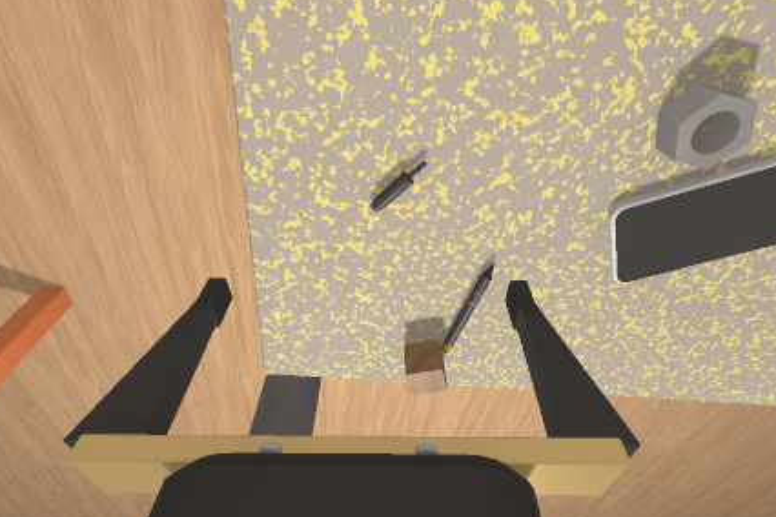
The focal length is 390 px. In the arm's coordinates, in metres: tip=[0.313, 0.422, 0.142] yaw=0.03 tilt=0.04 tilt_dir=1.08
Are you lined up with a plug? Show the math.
Plug: pixel (396, 188)
Going straight down, the gripper lands at: (376, 157)
Offset right in the picture: about 0.013 m
Offset up in the picture: about -0.016 m
Picture right, in the arm's axes = (cos(yaw), sin(yaw)) = (cos(0.03), sin(0.03)) = (1.000, 0.030)
Picture up, in the arm's axes = (-sin(yaw), cos(yaw)) = (-0.030, 1.000)
Move = offset right * picture right + offset up * picture up = 0.013 * (1.000, 0.030) + (-0.016) * (-0.030, 1.000) = (0.013, -0.016) m
Goal = tip + move = (0.313, 0.422) + (0.013, -0.016) = (0.326, 0.406) m
Distance to move = sqrt(0.013^2 + (-0.016)^2) = 0.021 m
Lined up (within 0.02 m)? 0.021 >= 0.02, so no
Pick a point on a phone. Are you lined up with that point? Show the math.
Phone: pixel (738, 210)
Going straight down, the gripper lands at: (376, 157)
Offset right in the picture: about 0.236 m
Offset up in the picture: about -0.031 m
Picture right, in the arm's axes = (cos(yaw), sin(yaw)) = (cos(0.03), sin(0.03)) = (1.000, 0.030)
Picture up, in the arm's axes = (-sin(yaw), cos(yaw)) = (-0.030, 1.000)
Move = offset right * picture right + offset up * picture up = 0.236 * (1.000, 0.030) + (-0.031) * (-0.030, 1.000) = (0.237, -0.024) m
Goal = tip + move = (0.313, 0.422) + (0.237, -0.024) = (0.550, 0.398) m
Distance to move = sqrt(0.237^2 + (-0.024)^2) = 0.238 m
Lined up (within 0.02 m)? 0.238 >= 0.02, so no
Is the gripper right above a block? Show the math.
Block: pixel (425, 366)
Going straight down, the gripper lands at: (376, 157)
Offset right in the picture: about 0.038 m
Offset up in the picture: about -0.172 m
Picture right, in the arm's axes = (cos(yaw), sin(yaw)) = (cos(0.03), sin(0.03)) = (1.000, 0.030)
Picture up, in the arm's axes = (-sin(yaw), cos(yaw)) = (-0.030, 1.000)
Move = offset right * picture right + offset up * picture up = 0.038 * (1.000, 0.030) + (-0.172) * (-0.030, 1.000) = (0.043, -0.171) m
Goal = tip + move = (0.313, 0.422) + (0.043, -0.171) = (0.356, 0.251) m
Distance to move = sqrt(0.043^2 + (-0.171)^2) = 0.176 m
Lined up (within 0.02 m)? 0.176 >= 0.02, so no
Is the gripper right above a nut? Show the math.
Nut: pixel (714, 135)
Going straight down, the gripper lands at: (376, 157)
Offset right in the picture: about 0.194 m
Offset up in the picture: about 0.019 m
Picture right, in the arm's axes = (cos(yaw), sin(yaw)) = (cos(0.03), sin(0.03)) = (1.000, 0.030)
Picture up, in the arm's axes = (-sin(yaw), cos(yaw)) = (-0.030, 1.000)
Move = offset right * picture right + offset up * picture up = 0.194 * (1.000, 0.030) + 0.019 * (-0.030, 1.000) = (0.193, 0.025) m
Goal = tip + move = (0.313, 0.422) + (0.193, 0.025) = (0.506, 0.447) m
Distance to move = sqrt(0.193^2 + 0.025^2) = 0.195 m
Lined up (within 0.02 m)? 0.195 >= 0.02, so no
